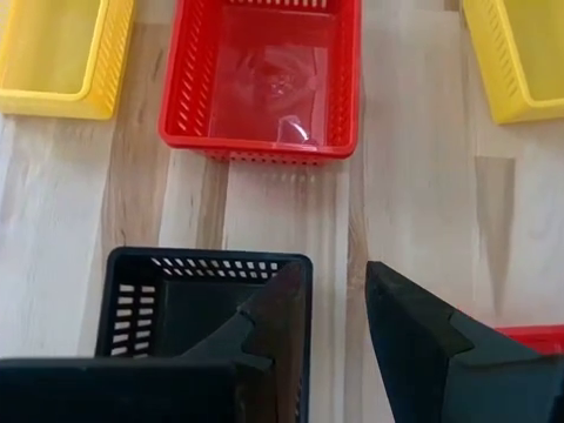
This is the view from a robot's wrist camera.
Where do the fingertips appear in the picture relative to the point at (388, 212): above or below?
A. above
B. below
B.
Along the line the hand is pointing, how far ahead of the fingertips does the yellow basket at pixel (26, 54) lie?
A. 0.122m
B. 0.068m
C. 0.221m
C.
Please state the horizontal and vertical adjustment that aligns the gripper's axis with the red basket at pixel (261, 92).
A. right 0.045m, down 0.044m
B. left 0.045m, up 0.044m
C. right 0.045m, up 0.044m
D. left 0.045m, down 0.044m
B.
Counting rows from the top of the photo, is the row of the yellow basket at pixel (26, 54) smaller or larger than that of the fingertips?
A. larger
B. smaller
B.
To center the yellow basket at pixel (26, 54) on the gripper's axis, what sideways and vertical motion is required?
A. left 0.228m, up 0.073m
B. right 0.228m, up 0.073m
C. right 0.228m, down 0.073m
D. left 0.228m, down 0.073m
A.
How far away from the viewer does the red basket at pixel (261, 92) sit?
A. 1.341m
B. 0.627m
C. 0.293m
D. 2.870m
C.
